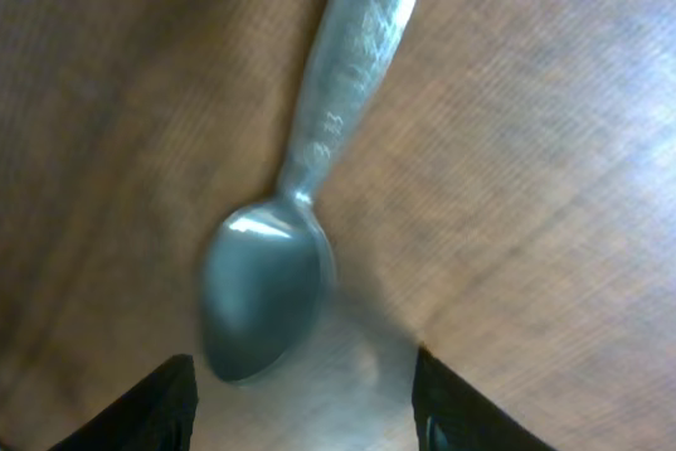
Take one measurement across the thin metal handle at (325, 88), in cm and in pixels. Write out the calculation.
Actual size ≈ 1.2 cm
Opposite edges: (304, 80), (365, 105)
Size in pixels = √((365 − 304)² + (105 − 80)²) = 66 px
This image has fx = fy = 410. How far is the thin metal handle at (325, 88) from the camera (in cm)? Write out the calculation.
Depth = focal length × actual size ÷ size in pixels = 410 × 1.2 ÷ 66 = 7.5 cm
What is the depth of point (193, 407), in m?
0.094
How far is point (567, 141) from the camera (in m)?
0.071
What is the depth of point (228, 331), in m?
0.104
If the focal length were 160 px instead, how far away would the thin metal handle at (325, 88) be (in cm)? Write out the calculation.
Depth = focal length × actual size ÷ size in pixels = 160 × 1.2 ÷ 66 = 2.9 cm
